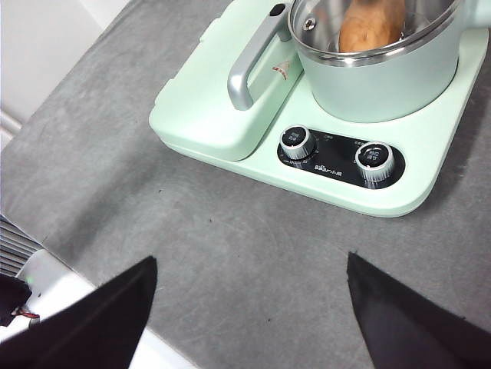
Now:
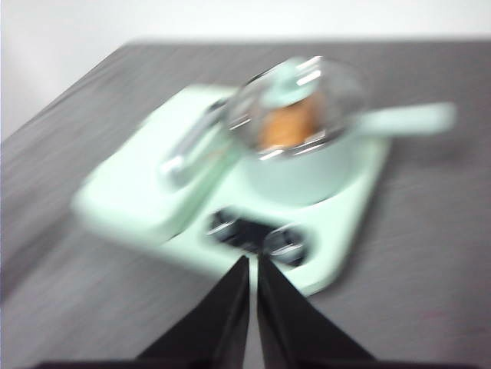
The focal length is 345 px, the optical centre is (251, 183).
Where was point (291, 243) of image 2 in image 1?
[375, 163]
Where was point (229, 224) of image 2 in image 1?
[303, 144]
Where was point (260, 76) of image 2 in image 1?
out of view
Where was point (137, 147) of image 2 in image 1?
[199, 66]
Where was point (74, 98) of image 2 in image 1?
[131, 20]
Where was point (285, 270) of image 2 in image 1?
[369, 194]
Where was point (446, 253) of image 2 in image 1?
out of view
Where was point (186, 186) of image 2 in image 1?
[254, 105]
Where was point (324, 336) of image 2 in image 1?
on the gripper
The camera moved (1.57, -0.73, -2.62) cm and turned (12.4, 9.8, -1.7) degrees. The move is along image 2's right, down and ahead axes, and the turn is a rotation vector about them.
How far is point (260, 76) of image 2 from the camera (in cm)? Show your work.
Same point in image 1: out of view, so can't triangulate
Depth ≈ 43.3 cm
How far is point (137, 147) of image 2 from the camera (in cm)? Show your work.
Same point in image 1: (199, 66)
Lens distortion: small
Without the rotation = (199, 66) rotated by (-12.4, -9.8, 1.7) degrees = (143, 140)
Parallax in y = 140 − 147 = -7 px, too small to triangulate
Depth ≈ 50.9 cm
